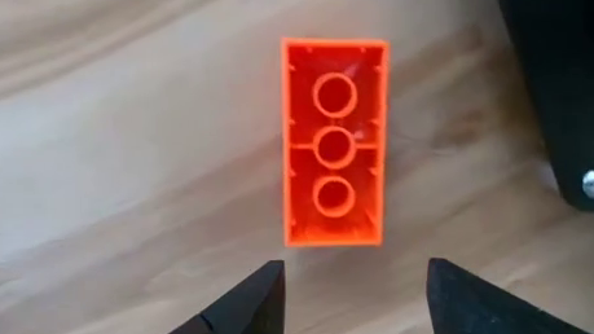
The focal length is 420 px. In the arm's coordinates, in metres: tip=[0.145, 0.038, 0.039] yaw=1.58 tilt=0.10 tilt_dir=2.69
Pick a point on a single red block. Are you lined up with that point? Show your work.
Single red block: at (334, 144)
Going straight down, the gripper lands at: (346, 236)
Error right in the picture: about -0.004 m
Error up in the picture: about 0.030 m
Picture right, in the arm's axes = (cos(yaw), sin(yaw)) = (cos(1.58), sin(1.58)) = (-0.009, 1.000)
Picture up, in the arm's axes = (-sin(yaw), cos(yaw)) = (-1.000, -0.009)
Move = error right * picture right + error up * picture up = -0.004 * (-0.009, 1.000) + 0.030 * (-1.000, -0.009) = (-0.030, -0.004) m
Target = tip + move = (0.145, 0.038) + (-0.030, -0.004) = (0.115, 0.034) m
Length of the move = sqrt((-0.030)^2 + (-0.004)^2) = 0.030 m
Lined up (within 0.02 m)? 0.030 >= 0.02, so no
